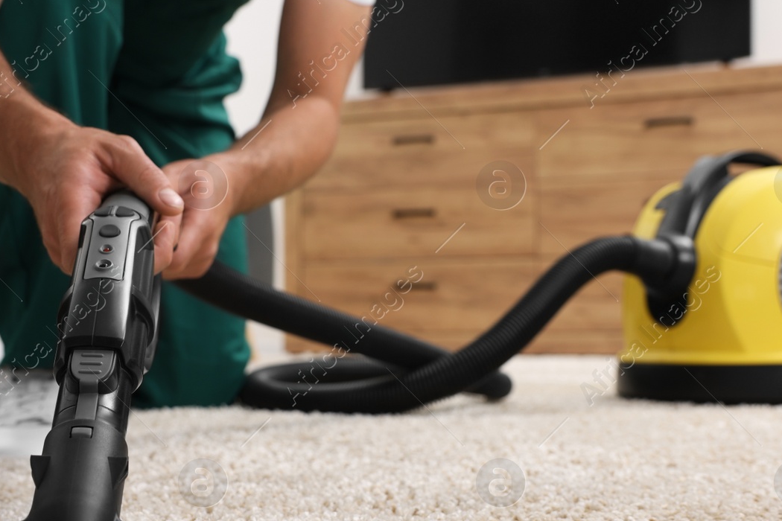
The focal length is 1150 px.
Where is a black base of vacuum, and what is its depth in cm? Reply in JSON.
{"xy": [760, 382], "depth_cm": 161.4}
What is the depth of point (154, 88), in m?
1.650
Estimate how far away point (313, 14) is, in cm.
145.6
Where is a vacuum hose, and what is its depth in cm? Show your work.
Position in the image: (412, 356)
Edge pixels: (248, 378), (691, 278)
Size in pixels = √((691 − 248)² + (378 − 278)²) = 454 px
Real size ≈ 62.1 cm
Distance = focal length × real size / size in pixels = 1150 × 62.1 / 454 = 157.3 cm
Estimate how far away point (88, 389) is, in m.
0.831
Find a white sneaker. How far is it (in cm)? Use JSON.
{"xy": [16, 416], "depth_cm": 127.9}
